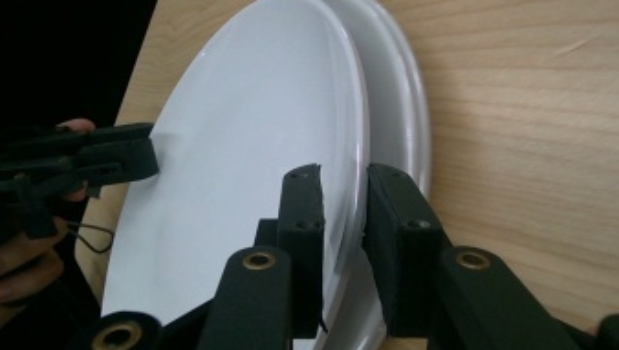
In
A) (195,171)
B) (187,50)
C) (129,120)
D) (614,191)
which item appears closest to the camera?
(614,191)

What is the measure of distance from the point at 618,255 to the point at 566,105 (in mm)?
41

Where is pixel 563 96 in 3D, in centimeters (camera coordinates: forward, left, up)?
(10.8, -6.9, 2.1)

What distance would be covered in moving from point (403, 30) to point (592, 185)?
90 mm

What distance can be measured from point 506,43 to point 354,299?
0.091 metres

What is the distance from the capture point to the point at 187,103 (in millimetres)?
241

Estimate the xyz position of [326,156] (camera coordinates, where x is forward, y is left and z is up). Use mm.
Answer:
(155, -7, 7)

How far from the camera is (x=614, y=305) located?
8.9cm

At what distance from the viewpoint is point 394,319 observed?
76 millimetres

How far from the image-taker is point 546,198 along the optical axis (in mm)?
104

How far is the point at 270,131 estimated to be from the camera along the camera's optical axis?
0.190 meters

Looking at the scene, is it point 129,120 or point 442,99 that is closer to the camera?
point 442,99

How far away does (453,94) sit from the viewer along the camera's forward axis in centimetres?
13.3

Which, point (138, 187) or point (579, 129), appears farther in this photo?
point (138, 187)

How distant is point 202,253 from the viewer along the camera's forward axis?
7.97 inches

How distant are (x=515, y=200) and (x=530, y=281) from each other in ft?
0.072

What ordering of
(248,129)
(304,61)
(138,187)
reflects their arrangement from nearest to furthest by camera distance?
(304,61) < (248,129) < (138,187)

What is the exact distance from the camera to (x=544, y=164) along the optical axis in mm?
107

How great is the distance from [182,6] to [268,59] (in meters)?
0.222

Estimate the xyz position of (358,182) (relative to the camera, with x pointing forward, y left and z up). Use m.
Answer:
(0.096, -0.012, -0.002)

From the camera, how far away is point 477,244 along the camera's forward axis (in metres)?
0.115

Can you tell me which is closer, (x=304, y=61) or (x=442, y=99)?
(x=442, y=99)
